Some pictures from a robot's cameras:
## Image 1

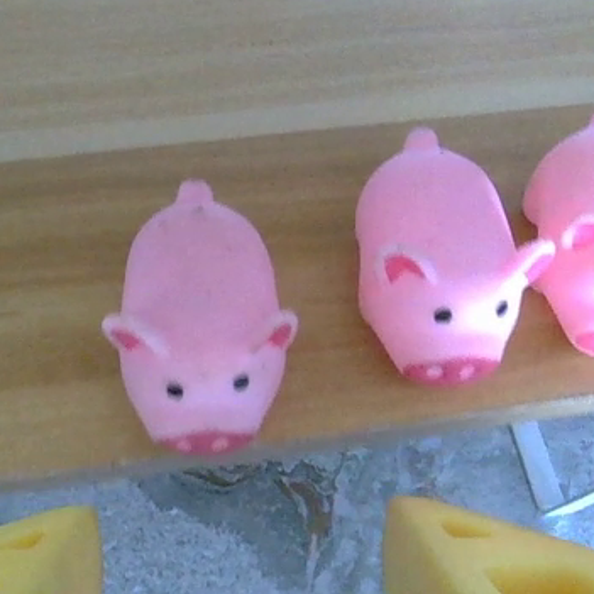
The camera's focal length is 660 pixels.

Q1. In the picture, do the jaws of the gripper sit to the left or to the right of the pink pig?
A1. Left

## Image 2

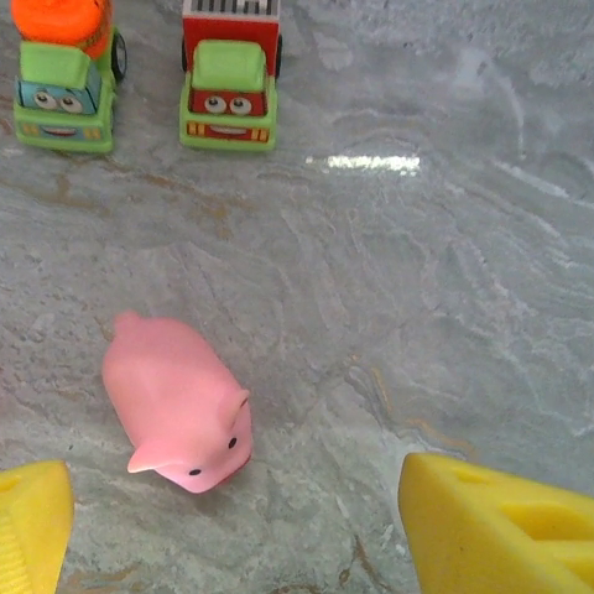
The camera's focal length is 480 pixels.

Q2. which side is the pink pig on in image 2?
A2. Left

